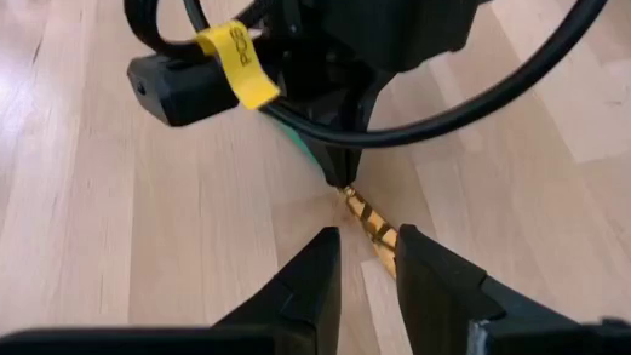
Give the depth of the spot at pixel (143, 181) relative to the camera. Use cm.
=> about 27.6 centimeters
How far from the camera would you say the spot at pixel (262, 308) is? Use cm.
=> about 6.3 centimeters
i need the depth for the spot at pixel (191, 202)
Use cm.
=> about 26.2 centimeters
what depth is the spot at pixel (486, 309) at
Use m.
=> about 0.061 meters
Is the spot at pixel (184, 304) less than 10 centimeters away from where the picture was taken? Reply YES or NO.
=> NO
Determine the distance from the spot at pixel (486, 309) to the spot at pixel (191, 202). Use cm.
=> about 22.8 centimeters
